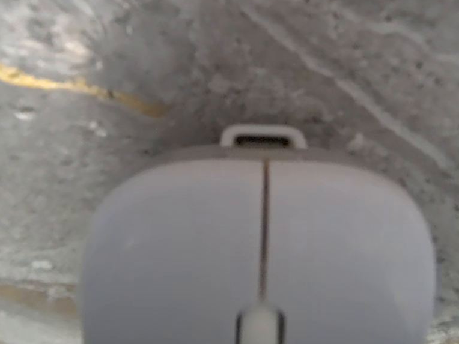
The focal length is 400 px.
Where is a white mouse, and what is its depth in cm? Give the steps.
Position in the image: (258, 286)
Edge pixels: (83, 306), (433, 300)
Size in the image = √((433 - 83)² + (306 - 300)²) = 350 px
Real size ≈ 5.7 cm
Distance = focal length · real size / size in the image = 400 · 5.7 / 350 = 6.5 cm
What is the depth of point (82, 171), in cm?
7.4
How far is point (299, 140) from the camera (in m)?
0.070
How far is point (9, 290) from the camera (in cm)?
9.0
